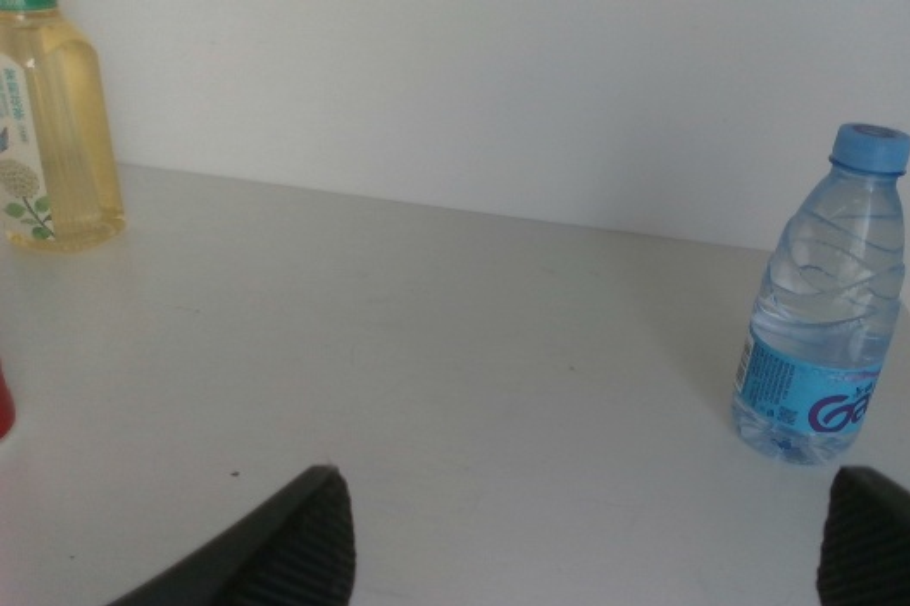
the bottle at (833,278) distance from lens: 344 mm.
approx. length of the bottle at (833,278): 162 mm.
